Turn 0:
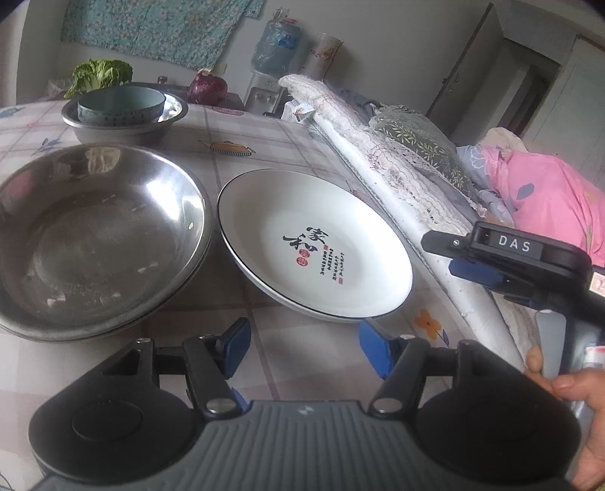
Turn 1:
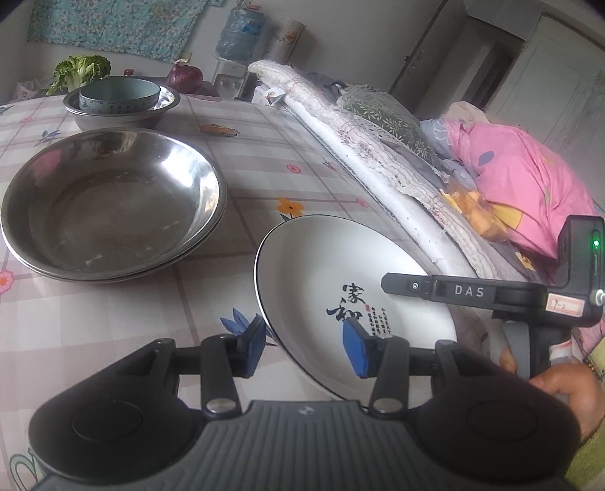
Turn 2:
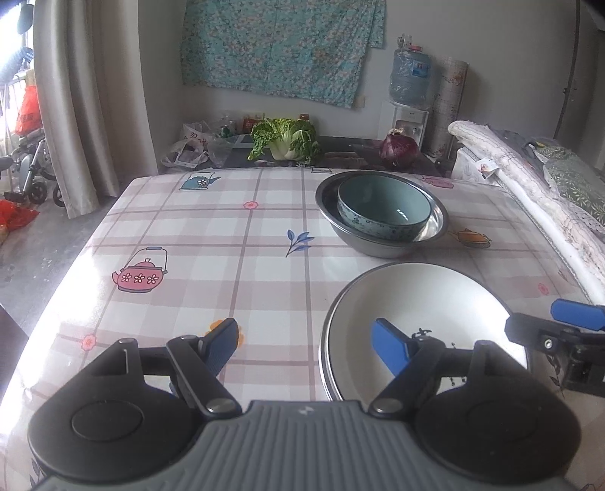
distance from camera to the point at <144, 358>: 79 millimetres
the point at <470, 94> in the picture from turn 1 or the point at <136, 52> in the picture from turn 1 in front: the point at <136, 52> in the picture from turn 1
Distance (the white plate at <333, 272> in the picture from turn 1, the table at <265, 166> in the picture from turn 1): 195 millimetres
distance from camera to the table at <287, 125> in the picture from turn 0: 527 millimetres
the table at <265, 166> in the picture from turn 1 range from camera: 353 millimetres
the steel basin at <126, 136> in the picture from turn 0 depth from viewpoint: 233 millimetres
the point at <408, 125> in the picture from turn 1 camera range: 595 millimetres
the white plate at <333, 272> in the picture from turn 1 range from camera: 229 millimetres
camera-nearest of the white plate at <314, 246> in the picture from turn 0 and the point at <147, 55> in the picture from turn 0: the white plate at <314, 246> in the picture from turn 0
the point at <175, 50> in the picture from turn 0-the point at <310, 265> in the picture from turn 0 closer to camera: the point at <310, 265> in the picture from turn 0
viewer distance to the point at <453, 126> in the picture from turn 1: 708 millimetres
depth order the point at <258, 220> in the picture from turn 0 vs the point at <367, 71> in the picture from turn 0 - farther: the point at <367, 71> in the picture from turn 0
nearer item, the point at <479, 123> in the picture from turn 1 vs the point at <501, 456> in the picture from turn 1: the point at <501, 456> in the picture from turn 1
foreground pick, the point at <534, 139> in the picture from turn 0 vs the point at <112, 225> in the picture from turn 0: the point at <112, 225> in the picture from turn 0
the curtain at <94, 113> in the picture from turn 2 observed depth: 984 millimetres
